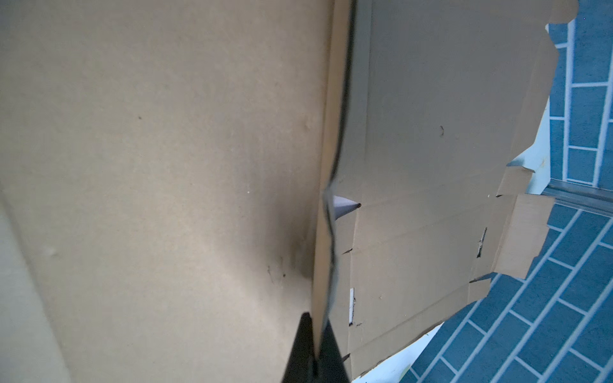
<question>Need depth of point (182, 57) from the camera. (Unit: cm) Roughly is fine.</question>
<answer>Close to 12 centimeters.</answer>
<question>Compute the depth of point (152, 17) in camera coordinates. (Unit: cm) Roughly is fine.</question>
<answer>About 11 centimeters from the camera.</answer>
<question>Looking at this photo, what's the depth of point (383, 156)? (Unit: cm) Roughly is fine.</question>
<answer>Point (383, 156) sits about 21 centimeters away.</answer>
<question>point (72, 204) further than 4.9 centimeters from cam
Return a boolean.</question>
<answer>true</answer>
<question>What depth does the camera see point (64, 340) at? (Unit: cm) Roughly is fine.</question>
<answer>Estimated at 14 centimeters.</answer>
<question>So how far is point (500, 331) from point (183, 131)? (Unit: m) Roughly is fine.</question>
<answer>About 0.60 meters apart.</answer>
